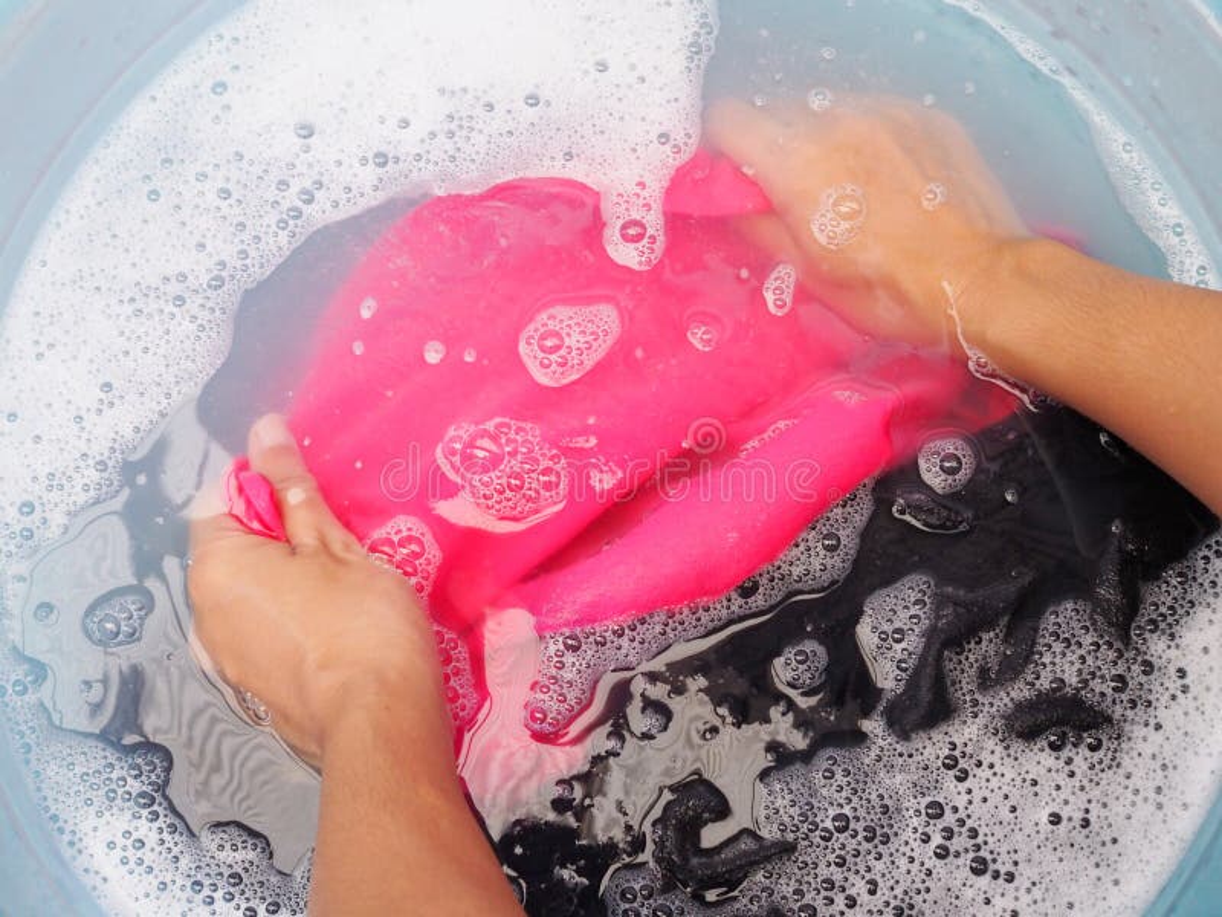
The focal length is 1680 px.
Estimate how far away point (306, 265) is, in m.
0.836
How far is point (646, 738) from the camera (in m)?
0.776
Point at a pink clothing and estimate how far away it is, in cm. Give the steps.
Pixel: (594, 405)
Edge pixels: (234, 473), (992, 387)
Span in pixels = sqrt((992 - 234)**2 + (473 - 387)**2) = 763 px
True span ~ 36.0 cm
Distance from the camera = focal length * true span / span in pixels = 1680 * 36.0 / 763 = 79.3 cm
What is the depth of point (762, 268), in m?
0.825
